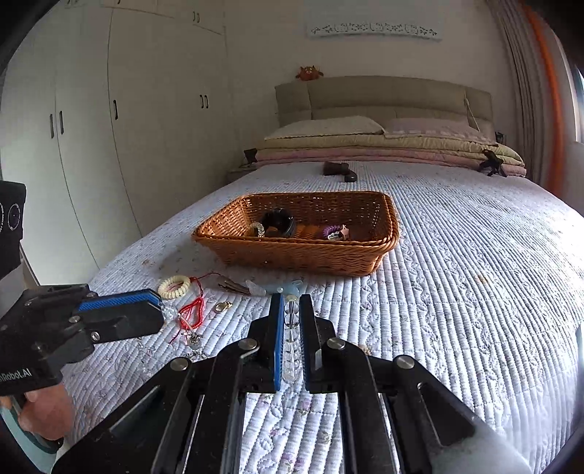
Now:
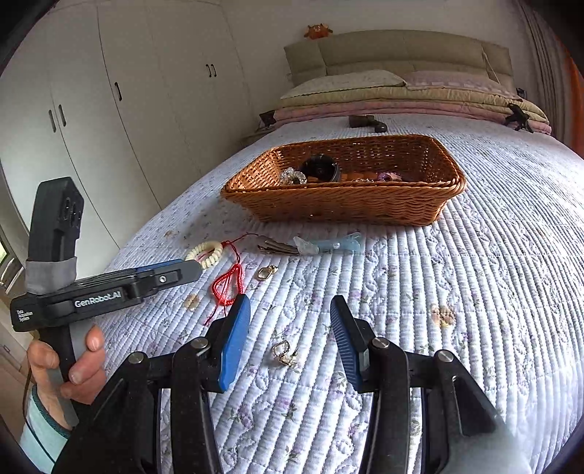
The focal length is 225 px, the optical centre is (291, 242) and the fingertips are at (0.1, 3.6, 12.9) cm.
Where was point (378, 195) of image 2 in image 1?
[317, 251]
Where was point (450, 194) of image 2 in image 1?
[380, 251]
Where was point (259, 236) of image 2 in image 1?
[220, 276]
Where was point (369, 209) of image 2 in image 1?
[312, 261]
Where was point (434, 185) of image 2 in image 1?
[365, 243]
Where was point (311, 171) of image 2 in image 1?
[271, 222]
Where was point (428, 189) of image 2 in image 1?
[359, 247]
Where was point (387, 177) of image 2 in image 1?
[337, 231]
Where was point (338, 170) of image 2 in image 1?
[293, 223]
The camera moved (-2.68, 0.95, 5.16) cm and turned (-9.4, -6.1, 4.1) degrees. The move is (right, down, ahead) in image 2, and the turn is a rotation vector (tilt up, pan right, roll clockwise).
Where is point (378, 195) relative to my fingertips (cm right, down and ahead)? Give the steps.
Match in image 1: (317, 251)
Lens distortion: too large to triangulate
Depth: about 18.9 cm
Right of the camera: about 7.9 cm
Down from the camera: about -4.2 cm
Offset = (right, down, depth) - fingertips = (7.9, -4.2, 18.9) - (0.1, 3.6, 12.9) = (7.8, -7.8, 6.0) cm
Would the fingertips close on that exact spot? no
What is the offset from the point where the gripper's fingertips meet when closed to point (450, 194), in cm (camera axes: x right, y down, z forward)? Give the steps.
Match in image 1: (380, 251)
Lens distortion: too large to triangulate
Depth: about 15.9 cm
Right of the camera: about 14.2 cm
Down from the camera: about -4.3 cm
Offset = (right, down, depth) - fingertips = (14.2, -4.3, 15.9) - (0.1, 3.6, 12.9) = (14.1, -7.9, 3.0) cm
Would the fingertips close on that exact spot? no
